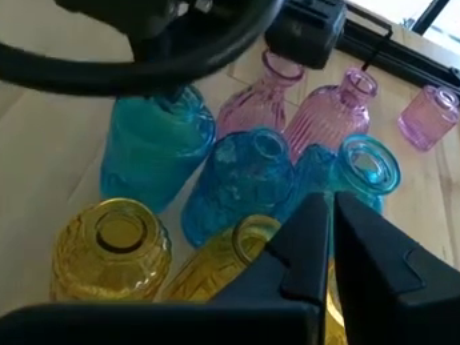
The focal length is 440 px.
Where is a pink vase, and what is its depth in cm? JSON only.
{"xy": [255, 108], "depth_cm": 36.5}
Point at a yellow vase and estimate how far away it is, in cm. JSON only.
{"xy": [112, 245], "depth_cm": 21.5}
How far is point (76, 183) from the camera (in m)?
0.371
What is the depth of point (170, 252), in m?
0.247
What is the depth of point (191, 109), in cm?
28.8
